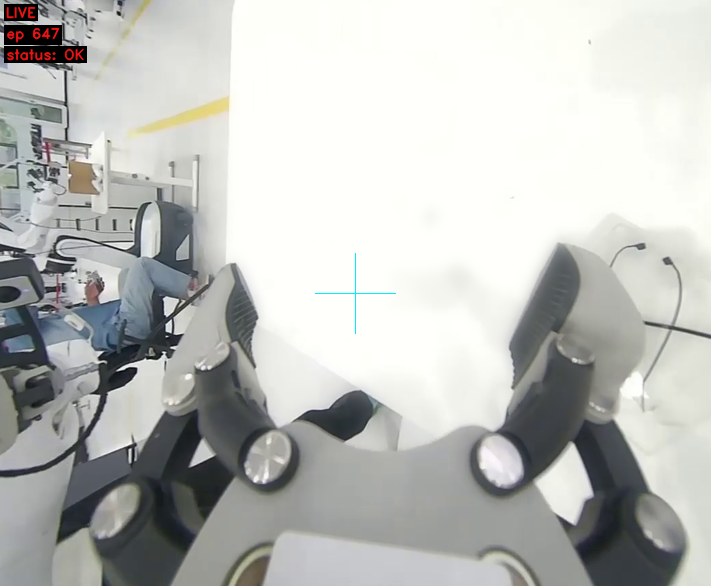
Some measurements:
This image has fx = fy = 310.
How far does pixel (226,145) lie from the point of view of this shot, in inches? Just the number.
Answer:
85.8
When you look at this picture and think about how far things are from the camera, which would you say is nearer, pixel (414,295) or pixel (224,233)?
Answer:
pixel (414,295)
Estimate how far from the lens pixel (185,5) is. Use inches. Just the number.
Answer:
96.5
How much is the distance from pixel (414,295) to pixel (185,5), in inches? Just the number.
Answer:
144.6
